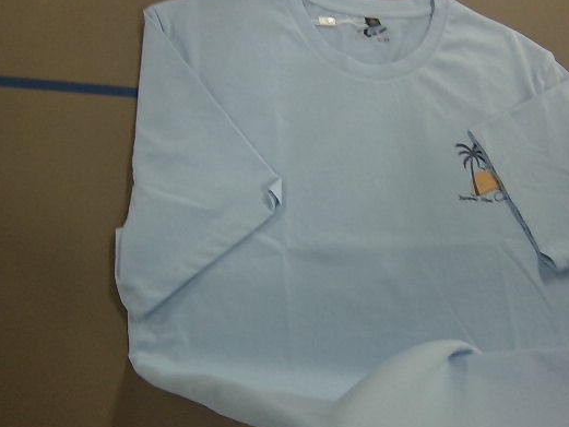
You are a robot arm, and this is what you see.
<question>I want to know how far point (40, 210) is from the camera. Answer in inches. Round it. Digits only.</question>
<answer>17</answer>
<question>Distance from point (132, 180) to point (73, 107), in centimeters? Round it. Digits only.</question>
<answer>9</answer>
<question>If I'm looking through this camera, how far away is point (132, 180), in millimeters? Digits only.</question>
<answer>447</answer>
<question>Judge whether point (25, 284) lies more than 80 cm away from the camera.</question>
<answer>No.</answer>
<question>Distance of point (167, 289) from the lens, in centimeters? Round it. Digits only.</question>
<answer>41</answer>
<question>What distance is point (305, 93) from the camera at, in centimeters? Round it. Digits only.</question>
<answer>51</answer>
